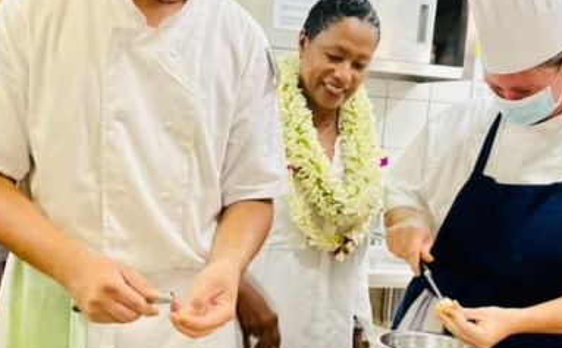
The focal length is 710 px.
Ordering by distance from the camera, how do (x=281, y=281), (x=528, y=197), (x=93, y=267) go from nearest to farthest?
(x=93, y=267)
(x=528, y=197)
(x=281, y=281)

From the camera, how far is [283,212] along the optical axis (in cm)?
189

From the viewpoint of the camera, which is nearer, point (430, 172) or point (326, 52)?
point (430, 172)

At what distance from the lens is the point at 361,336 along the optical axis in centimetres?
205

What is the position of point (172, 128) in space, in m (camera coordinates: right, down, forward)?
(-0.18, -0.08, 1.22)

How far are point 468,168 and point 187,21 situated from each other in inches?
27.4

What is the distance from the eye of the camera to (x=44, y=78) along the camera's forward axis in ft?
3.79

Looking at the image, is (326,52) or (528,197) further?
(326,52)

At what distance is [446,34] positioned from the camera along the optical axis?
2.87 m

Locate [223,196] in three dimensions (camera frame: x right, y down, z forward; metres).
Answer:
(-0.11, 0.04, 1.33)

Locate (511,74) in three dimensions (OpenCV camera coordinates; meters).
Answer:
(0.47, -0.20, 1.40)

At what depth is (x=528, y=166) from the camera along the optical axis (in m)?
1.45

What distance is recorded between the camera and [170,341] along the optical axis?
124 centimetres

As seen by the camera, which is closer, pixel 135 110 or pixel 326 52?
pixel 135 110

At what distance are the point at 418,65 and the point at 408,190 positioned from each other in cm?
120

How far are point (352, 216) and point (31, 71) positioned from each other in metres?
0.96

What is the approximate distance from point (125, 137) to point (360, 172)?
2.92 ft

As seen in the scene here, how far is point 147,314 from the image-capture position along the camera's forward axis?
103 cm

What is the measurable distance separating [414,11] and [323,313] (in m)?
1.32

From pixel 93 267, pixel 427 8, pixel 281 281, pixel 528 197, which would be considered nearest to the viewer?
pixel 93 267

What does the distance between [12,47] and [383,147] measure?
6.84 feet

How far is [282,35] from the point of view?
8.37 feet

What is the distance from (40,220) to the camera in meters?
1.10
